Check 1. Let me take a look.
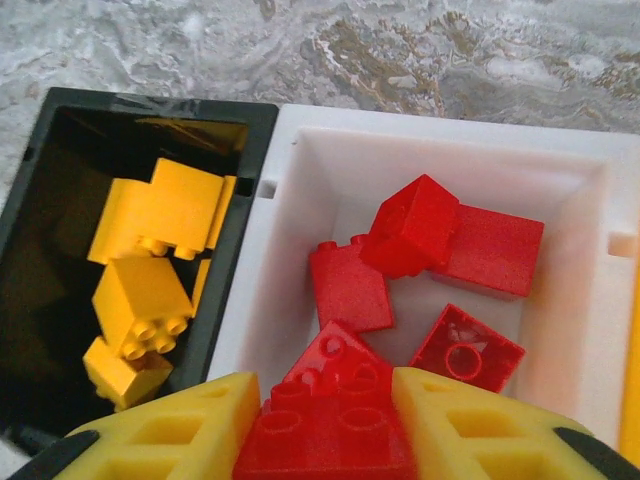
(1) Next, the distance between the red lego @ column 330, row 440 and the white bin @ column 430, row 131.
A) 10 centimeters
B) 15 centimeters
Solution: A) 10 centimeters
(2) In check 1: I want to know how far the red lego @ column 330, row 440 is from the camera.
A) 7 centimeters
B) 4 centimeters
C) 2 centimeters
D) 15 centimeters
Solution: A) 7 centimeters
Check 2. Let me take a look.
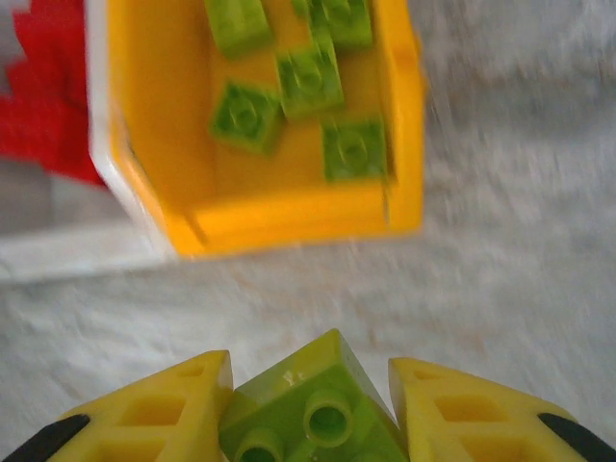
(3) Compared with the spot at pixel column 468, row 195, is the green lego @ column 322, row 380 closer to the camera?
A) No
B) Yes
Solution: B) Yes
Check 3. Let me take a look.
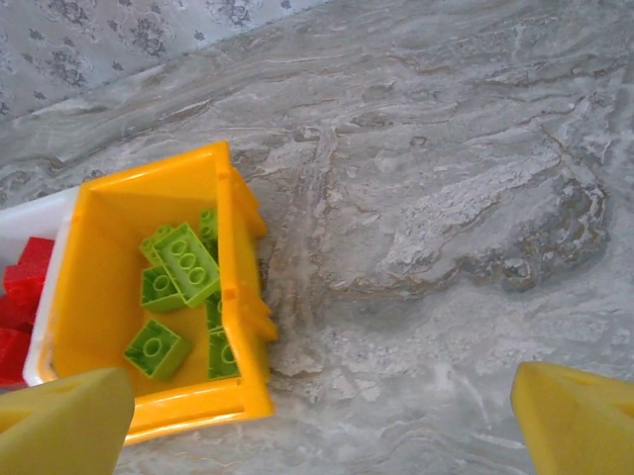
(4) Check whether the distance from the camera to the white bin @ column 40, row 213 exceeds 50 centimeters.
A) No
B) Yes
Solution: A) No
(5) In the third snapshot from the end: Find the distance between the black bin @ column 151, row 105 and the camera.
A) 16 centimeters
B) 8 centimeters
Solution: A) 16 centimeters
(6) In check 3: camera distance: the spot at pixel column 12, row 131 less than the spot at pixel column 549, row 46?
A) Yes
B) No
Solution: B) No
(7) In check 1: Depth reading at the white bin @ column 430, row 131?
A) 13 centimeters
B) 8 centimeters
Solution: A) 13 centimeters
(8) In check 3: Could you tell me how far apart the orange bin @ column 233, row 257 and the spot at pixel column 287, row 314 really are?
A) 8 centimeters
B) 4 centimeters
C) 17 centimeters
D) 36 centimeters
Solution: A) 8 centimeters
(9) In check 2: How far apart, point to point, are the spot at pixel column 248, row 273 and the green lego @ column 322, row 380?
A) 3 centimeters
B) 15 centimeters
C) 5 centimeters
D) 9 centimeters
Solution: B) 15 centimeters
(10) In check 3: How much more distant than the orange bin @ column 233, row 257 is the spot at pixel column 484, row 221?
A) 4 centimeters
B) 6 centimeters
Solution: B) 6 centimeters
